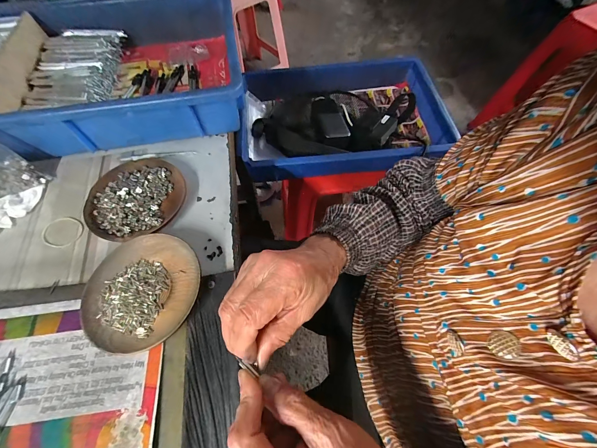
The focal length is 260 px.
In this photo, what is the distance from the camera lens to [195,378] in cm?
23.0

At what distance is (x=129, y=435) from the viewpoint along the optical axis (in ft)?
0.71

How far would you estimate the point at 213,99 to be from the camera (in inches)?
12.66

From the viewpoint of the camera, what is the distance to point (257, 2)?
1.20 m

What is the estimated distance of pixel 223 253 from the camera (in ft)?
0.97

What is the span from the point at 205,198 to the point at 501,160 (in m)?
0.31

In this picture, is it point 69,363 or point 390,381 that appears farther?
point 390,381

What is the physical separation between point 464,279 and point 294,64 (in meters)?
2.02

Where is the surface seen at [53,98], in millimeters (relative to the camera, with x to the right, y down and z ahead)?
(-351, -180, 374)

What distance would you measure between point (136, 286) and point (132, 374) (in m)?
0.08

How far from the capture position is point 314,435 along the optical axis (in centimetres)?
16.4

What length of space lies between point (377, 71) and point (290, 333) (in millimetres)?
662

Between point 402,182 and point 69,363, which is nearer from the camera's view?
point 69,363

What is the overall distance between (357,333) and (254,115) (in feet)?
1.72

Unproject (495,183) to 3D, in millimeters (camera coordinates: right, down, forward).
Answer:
(153, -32, 204)

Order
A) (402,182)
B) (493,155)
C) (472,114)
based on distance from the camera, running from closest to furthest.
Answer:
(493,155) → (402,182) → (472,114)

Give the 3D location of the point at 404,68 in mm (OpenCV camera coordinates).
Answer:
(258, -379, 636)

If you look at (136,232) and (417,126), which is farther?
(417,126)

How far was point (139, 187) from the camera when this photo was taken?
329 millimetres

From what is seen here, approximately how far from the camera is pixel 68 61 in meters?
0.40

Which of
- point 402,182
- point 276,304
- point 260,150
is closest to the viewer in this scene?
point 276,304

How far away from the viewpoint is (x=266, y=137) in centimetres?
58.6

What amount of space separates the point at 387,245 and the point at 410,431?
19.3cm
